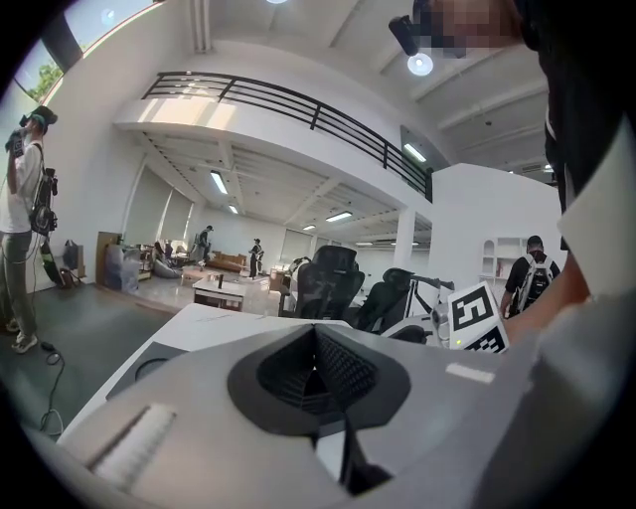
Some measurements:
From where the picture was taken, the surface at (421,164) is about 3.79m away.
Of the surface at (278,274) and the surface at (311,135), the one sitting further away is the surface at (278,274).
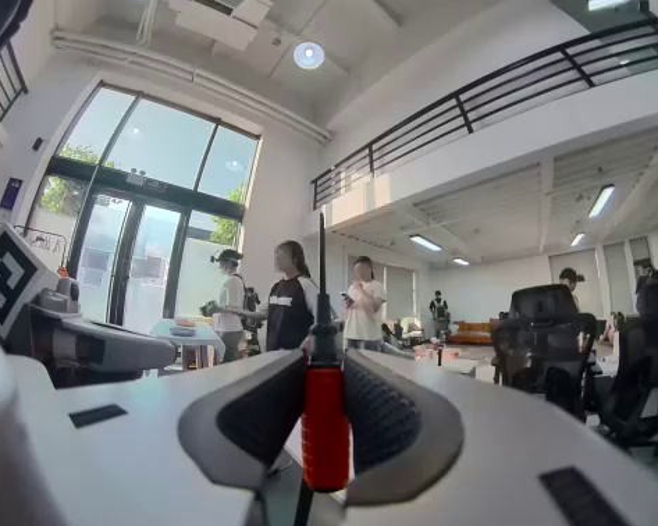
From where the picture was taken, the surface at (447,131) is about 2.14m away.
Of the surface at (175,117) and the surface at (394,351), the one sitting further away is the surface at (394,351).
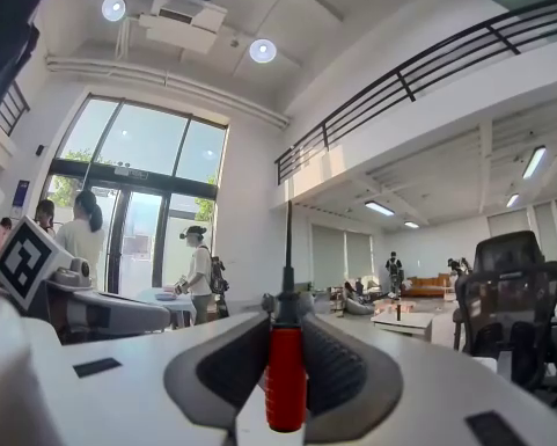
From where the picture was taken, the surface at (233,102) is about 3.63m away.
Of the surface at (297,146) and the surface at (358,291), the one sitting further away is the surface at (358,291).
